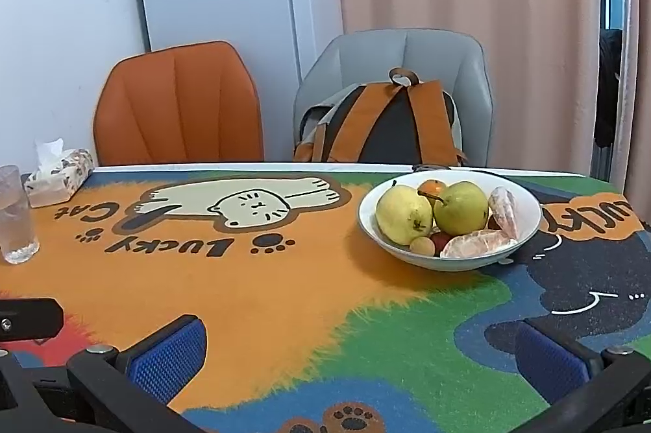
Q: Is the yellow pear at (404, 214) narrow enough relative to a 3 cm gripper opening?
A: no
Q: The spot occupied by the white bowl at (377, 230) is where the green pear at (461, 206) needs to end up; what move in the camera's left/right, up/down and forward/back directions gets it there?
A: left 8.5 cm, then down 2.6 cm, then forward 4.2 cm
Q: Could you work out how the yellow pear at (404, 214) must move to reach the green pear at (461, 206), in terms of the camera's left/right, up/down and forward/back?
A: right 5.8 cm, then up 0.8 cm, then back 1.3 cm
